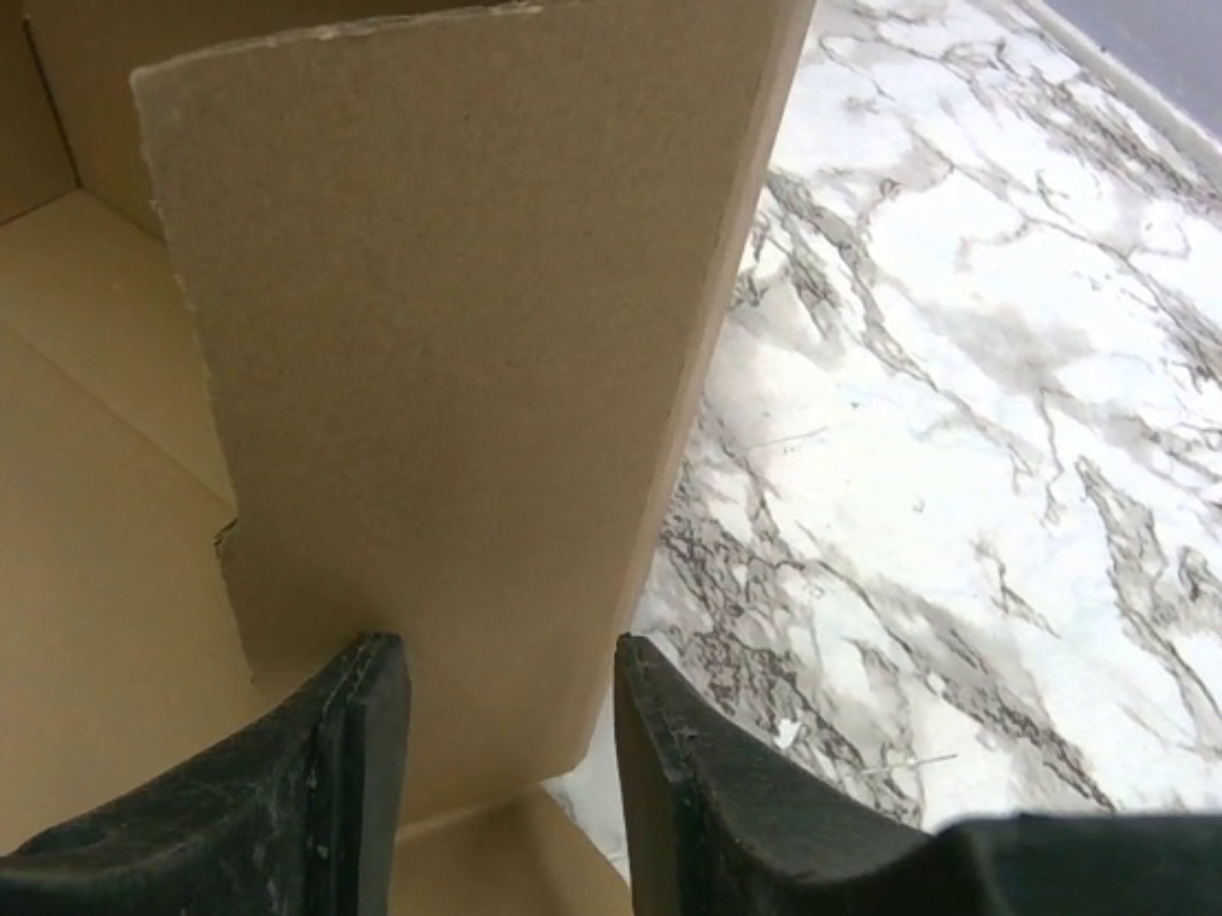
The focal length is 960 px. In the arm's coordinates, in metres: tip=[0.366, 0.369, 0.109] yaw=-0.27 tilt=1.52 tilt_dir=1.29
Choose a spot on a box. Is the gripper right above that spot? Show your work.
Box: pixel (331, 236)
Going straight down, the gripper lands at: (476, 847)
Gap right in the image ≈ -0.025 m
Gap up in the image ≈ 0.011 m
Image right, in the arm's axes = (cos(yaw), sin(yaw)) = (cos(-0.27), sin(-0.27)) = (0.964, -0.267)
Image up, in the arm's axes = (-sin(yaw), cos(yaw)) = (0.267, 0.964)
Move = gap right × image right + gap up × image up = -0.025 × (0.964, -0.267) + 0.011 × (0.267, 0.964) = (-0.021, 0.017) m
Target = tip + move = (0.366, 0.369) + (-0.021, 0.017) = (0.345, 0.386) m
Distance to move = √((-0.021)² + 0.017²) = 0.027 m
Lined up (within 0.02 m)? 0.027 ≥ 0.02, so no
